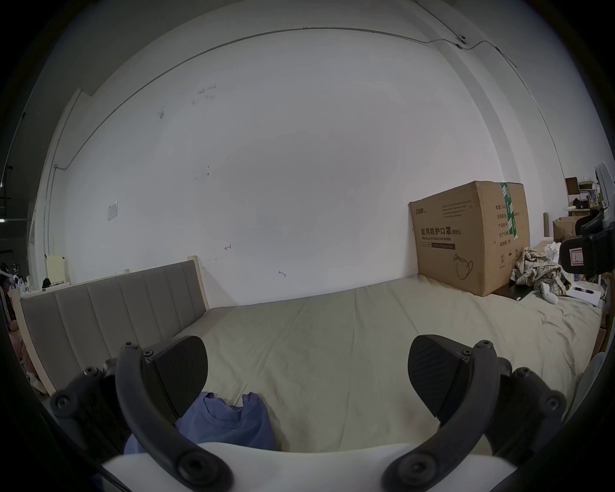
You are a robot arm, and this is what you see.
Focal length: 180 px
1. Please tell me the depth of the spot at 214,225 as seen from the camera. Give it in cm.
115.0
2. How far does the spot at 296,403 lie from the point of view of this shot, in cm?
31.6
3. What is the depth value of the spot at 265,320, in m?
0.835
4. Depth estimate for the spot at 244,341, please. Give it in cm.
64.4
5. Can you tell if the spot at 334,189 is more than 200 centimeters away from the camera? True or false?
false
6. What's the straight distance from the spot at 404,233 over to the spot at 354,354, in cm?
94.4
